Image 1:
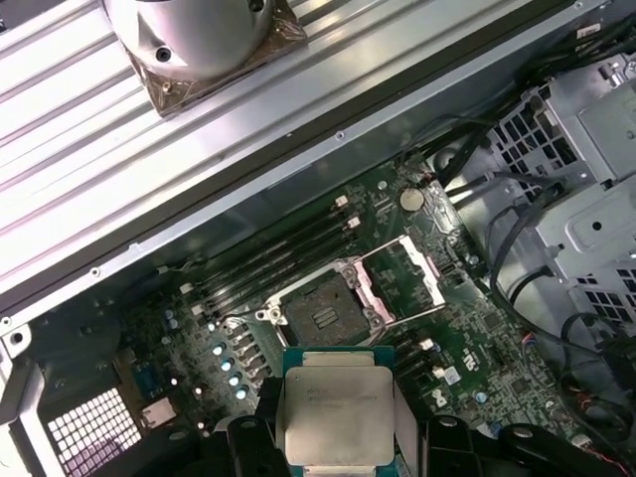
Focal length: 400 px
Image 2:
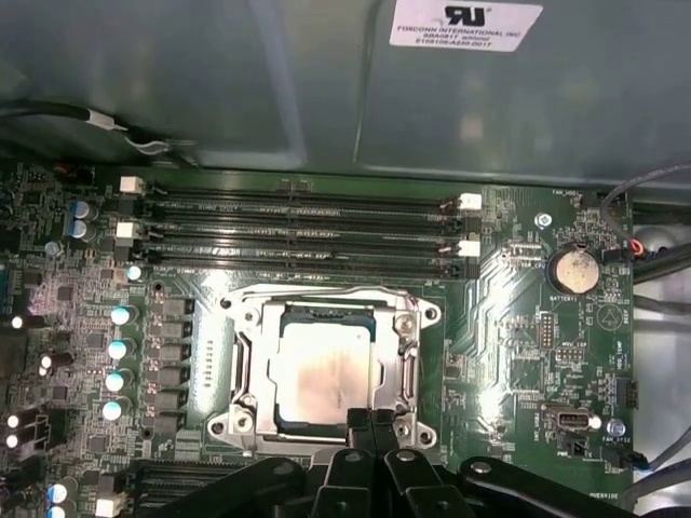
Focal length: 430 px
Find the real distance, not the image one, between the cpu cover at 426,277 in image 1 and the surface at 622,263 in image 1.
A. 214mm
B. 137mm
B
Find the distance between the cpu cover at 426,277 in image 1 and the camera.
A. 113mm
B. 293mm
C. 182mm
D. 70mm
B
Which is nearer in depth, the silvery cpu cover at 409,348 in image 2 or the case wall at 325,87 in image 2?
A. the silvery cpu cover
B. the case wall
B
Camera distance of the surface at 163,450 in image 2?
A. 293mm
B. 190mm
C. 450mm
B
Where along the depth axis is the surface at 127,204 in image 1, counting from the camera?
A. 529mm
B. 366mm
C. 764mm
B
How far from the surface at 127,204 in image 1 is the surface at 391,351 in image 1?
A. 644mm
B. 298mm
B
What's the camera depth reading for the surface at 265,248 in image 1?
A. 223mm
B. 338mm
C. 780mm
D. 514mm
B
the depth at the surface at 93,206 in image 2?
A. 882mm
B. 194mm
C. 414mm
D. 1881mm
B
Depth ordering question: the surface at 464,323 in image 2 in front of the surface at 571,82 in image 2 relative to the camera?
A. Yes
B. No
B
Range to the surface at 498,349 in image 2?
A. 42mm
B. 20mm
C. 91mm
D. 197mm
D
